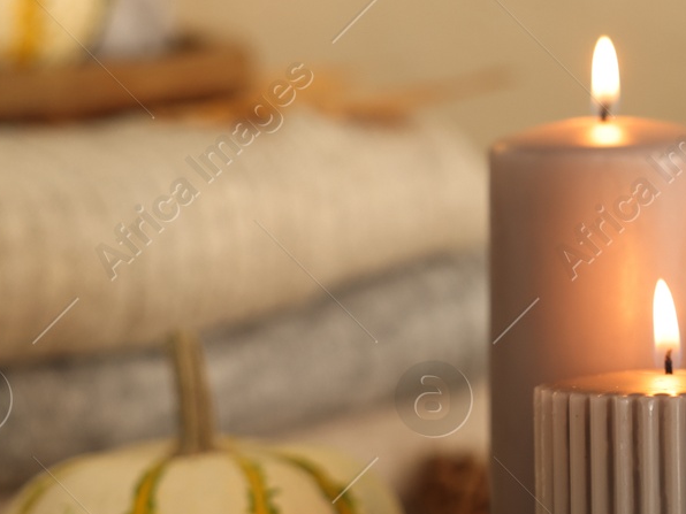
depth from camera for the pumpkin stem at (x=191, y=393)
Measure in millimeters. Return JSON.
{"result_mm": 693}
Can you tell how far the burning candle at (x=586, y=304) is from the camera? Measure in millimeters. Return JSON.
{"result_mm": 655}
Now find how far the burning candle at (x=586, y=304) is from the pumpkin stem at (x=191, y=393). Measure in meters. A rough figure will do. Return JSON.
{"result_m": 0.12}
